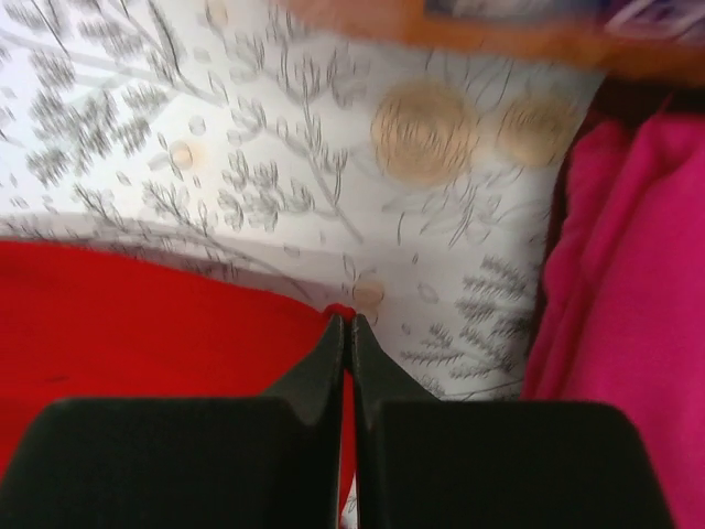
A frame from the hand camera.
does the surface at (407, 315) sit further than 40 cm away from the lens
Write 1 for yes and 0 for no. 0
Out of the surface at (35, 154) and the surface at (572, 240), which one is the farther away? the surface at (35, 154)
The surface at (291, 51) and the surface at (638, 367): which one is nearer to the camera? the surface at (638, 367)
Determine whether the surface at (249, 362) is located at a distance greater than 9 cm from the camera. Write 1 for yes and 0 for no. 1
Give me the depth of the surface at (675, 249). about 10.2 cm
